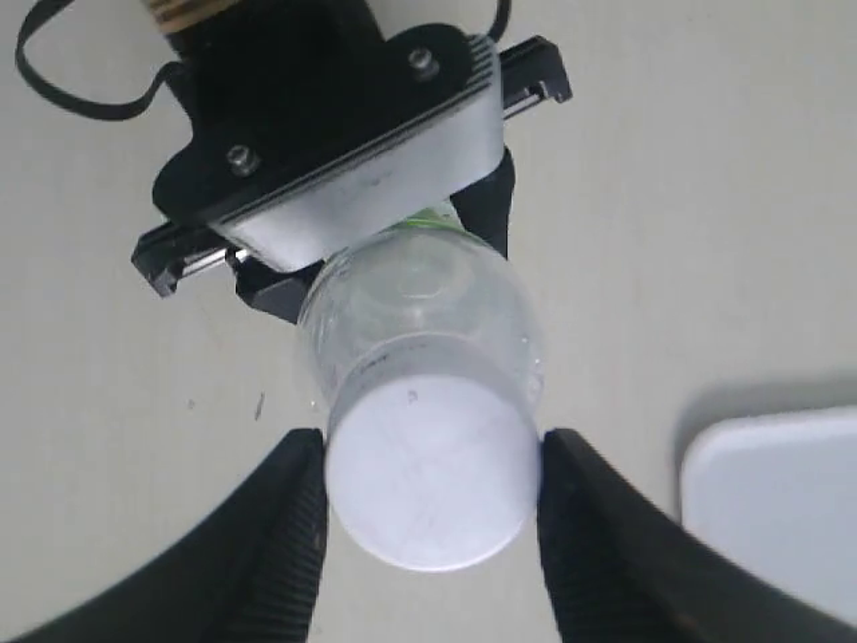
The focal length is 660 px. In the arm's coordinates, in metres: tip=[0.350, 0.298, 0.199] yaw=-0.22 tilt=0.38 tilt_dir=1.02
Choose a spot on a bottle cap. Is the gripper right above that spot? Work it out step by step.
Bottle cap: at (426, 497)
Spot straight below the gripper: (366, 364)
Gap right in the picture ≈ -0.005 m (measured parallel to the ground, though from here the point appears right of the landing spot)
Gap up in the picture ≈ 0.005 m (measured parallel to the ground, though from here the point appears below the landing spot)
Picture right, in the arm's axes = (cos(yaw), sin(yaw)) = (cos(-0.22), sin(-0.22)) = (0.976, -0.218)
Picture up, in the arm's axes = (-sin(yaw), cos(yaw)) = (0.218, 0.976)
Move = gap right × picture right + gap up × picture up = -0.005 × (0.976, -0.218) + 0.005 × (0.218, 0.976) = (-0.004, 0.006) m
New position = tip + move = (0.350, 0.298) + (-0.004, 0.006) = (0.346, 0.304) m
Distance to move = √((-0.004)² + 0.006²) = 0.007 m
Lined up (within 0.02 m)? 0.007 < 0.02, so yes
